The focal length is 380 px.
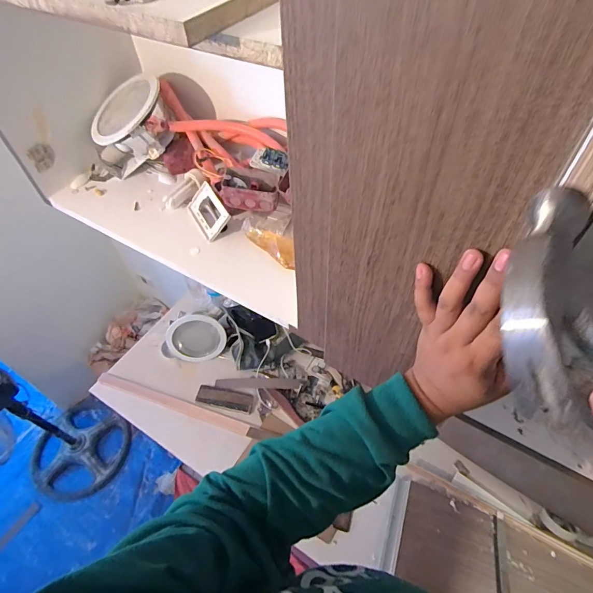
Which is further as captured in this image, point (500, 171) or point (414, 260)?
point (414, 260)

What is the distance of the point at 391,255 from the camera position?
359 mm

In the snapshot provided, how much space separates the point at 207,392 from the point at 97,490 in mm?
1152

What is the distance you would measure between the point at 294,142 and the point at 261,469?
317mm

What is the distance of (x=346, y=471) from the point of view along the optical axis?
371 millimetres

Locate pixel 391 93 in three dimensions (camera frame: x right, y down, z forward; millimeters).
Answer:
(63, -136, 256)

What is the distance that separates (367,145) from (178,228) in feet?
1.845

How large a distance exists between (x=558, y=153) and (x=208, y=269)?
59.3 centimetres

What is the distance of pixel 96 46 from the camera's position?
0.791 meters

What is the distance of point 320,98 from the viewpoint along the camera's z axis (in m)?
0.311

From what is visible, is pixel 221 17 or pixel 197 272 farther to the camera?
pixel 197 272

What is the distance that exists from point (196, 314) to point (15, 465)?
1517 millimetres

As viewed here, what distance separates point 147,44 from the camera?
863 millimetres

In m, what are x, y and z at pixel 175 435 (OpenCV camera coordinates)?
(-0.352, 0.404, 1.116)

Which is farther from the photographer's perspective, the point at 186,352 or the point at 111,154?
the point at 186,352

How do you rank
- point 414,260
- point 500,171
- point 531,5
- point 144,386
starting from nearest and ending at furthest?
point 531,5
point 500,171
point 414,260
point 144,386

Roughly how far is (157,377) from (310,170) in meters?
1.044

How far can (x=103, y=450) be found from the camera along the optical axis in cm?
194.1

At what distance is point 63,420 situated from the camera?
6.549ft

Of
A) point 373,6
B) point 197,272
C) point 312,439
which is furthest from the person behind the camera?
point 197,272

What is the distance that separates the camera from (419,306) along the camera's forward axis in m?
0.356

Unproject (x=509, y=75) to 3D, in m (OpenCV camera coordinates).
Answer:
(0.119, -0.123, 0.214)

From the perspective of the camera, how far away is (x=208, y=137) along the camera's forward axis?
0.824m
